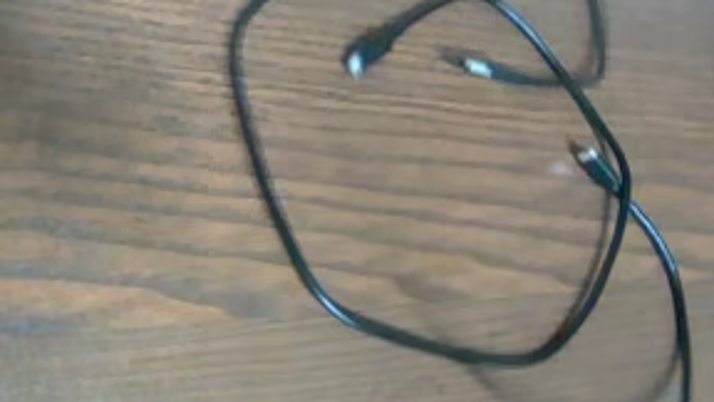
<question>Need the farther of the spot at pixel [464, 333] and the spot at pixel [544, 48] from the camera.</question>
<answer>spot at pixel [544, 48]</answer>
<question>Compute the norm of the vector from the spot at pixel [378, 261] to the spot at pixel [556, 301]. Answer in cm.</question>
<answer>10.1</answer>
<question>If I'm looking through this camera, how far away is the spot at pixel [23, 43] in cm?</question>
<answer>28.2</answer>
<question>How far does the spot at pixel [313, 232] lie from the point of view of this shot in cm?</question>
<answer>33.5</answer>
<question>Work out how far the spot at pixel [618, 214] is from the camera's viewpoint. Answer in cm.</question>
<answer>43.9</answer>
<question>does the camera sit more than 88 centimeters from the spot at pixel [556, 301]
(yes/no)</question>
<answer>no</answer>
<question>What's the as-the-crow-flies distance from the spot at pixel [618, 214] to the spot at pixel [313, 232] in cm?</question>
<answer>18.2</answer>
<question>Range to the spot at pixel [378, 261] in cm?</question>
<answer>34.9</answer>
